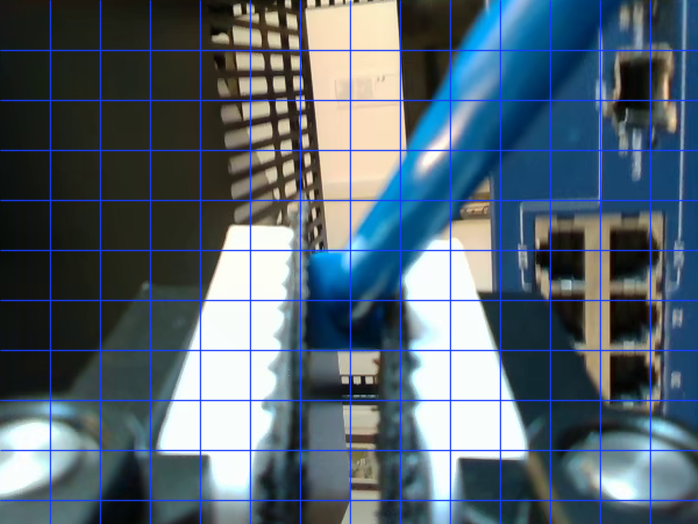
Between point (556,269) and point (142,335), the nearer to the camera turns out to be point (142,335).
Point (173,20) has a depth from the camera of 0.334 metres.
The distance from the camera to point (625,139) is 0.142 metres.
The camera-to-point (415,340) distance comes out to 0.085 metres.
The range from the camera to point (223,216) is 0.389 metres.
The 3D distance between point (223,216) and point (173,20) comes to 0.104 metres.
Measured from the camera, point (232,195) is 0.399 metres away.
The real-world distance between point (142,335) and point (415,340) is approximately 0.032 metres.
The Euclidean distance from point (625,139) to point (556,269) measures 0.031 metres.
